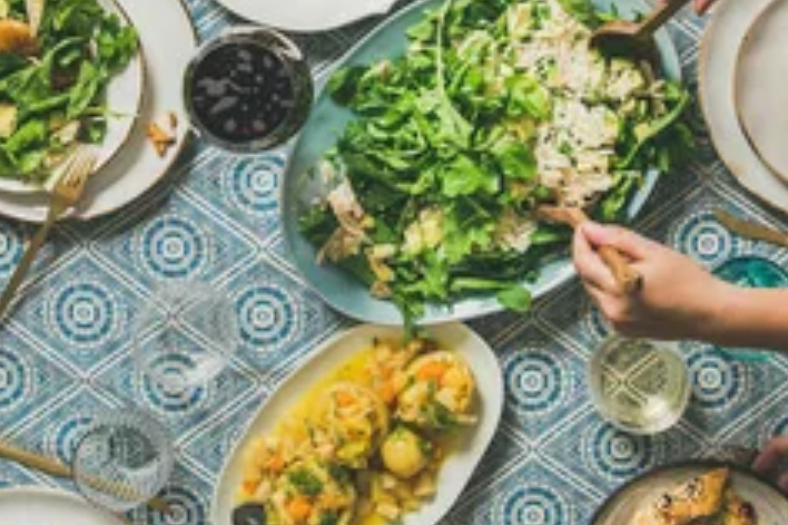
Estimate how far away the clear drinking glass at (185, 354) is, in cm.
217.6
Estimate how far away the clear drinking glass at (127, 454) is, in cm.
213.9
